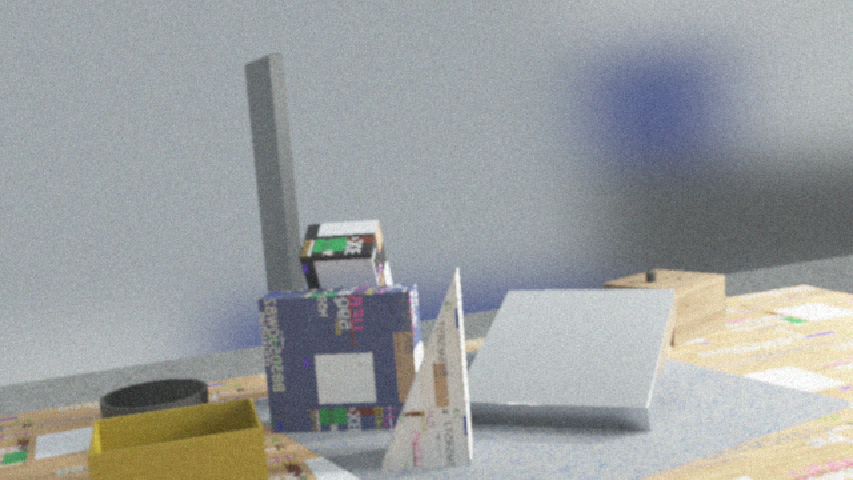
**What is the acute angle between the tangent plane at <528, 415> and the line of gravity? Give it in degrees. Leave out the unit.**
19

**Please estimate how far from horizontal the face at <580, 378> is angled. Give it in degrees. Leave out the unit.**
19

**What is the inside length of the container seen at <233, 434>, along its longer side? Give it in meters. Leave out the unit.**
0.108

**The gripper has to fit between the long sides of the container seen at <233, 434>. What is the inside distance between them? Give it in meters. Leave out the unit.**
0.077

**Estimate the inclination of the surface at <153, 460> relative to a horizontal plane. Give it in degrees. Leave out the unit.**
90

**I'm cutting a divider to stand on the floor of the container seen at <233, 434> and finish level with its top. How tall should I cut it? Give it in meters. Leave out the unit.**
0.041

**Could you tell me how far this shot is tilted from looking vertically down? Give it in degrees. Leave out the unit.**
83

